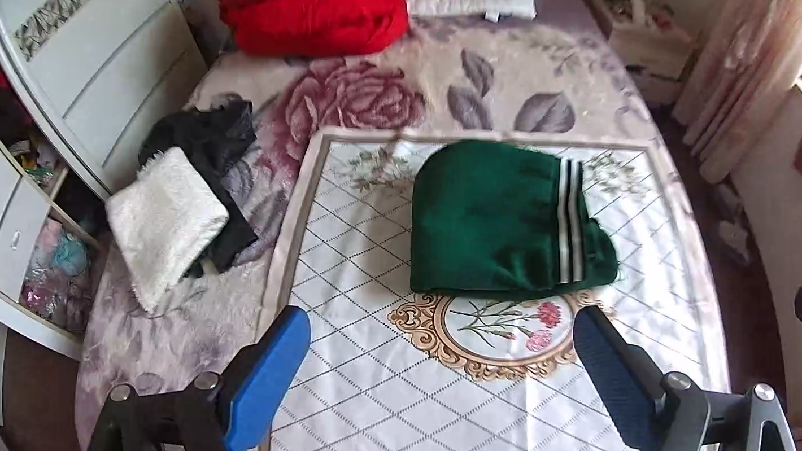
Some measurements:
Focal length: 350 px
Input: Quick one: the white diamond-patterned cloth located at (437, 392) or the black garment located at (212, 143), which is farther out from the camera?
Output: the black garment
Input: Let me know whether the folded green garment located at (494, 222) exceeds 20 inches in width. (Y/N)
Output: N
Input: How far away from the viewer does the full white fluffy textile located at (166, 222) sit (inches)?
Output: 20.8 inches
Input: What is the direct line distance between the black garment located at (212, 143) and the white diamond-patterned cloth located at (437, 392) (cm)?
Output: 69.9 centimetres
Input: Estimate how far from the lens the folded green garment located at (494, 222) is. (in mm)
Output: 578 millimetres
